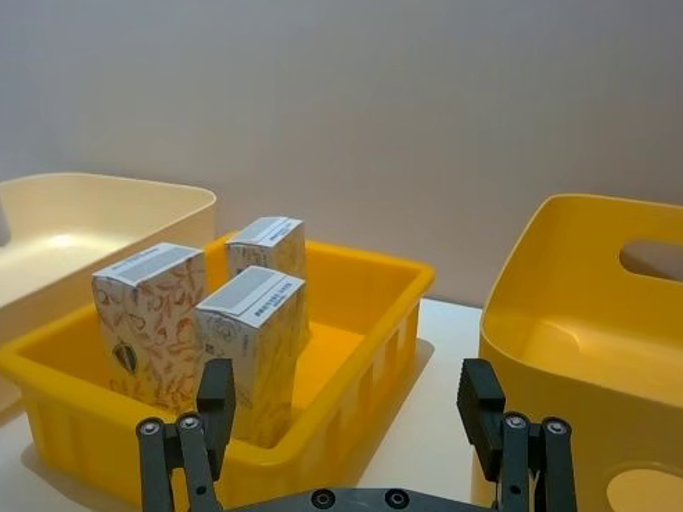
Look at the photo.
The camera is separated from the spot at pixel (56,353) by 0.304 metres.
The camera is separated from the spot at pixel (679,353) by 0.440 metres.
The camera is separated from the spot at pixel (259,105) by 0.523 metres.
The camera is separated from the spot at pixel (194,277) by 0.332 metres.
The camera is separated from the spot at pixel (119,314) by 0.299 metres.
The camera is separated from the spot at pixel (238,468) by 0.218 metres.
